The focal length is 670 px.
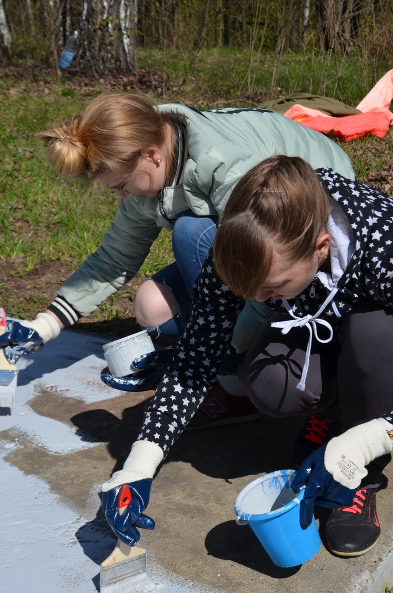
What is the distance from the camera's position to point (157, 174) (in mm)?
2186

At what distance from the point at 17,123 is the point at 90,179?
3.99 metres

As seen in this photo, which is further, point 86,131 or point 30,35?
point 30,35

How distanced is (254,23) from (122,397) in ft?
11.2

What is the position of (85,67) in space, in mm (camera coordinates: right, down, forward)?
(-1246, -2579, 7539)

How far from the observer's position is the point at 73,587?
155 centimetres

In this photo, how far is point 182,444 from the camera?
2.16 metres

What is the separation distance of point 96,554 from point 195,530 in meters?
0.26

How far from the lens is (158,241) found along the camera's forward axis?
3904 millimetres

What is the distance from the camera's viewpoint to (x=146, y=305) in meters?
2.45

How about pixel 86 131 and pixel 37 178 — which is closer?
pixel 86 131

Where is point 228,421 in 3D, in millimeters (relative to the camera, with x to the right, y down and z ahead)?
(109, 426, 2261)

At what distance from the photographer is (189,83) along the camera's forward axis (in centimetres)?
673

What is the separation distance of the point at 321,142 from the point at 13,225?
2369 millimetres

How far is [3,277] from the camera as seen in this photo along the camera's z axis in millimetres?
3639

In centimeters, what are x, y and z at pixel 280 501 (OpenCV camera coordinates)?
(21, 52, 167)

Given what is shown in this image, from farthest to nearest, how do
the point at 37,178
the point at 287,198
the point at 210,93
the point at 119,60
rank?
the point at 119,60 > the point at 210,93 > the point at 37,178 > the point at 287,198

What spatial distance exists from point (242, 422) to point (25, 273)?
186 cm

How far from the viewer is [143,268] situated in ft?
11.9

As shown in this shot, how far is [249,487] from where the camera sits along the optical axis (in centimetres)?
159

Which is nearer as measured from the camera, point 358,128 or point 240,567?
point 240,567

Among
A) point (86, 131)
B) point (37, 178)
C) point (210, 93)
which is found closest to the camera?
point (86, 131)

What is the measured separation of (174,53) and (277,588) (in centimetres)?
684
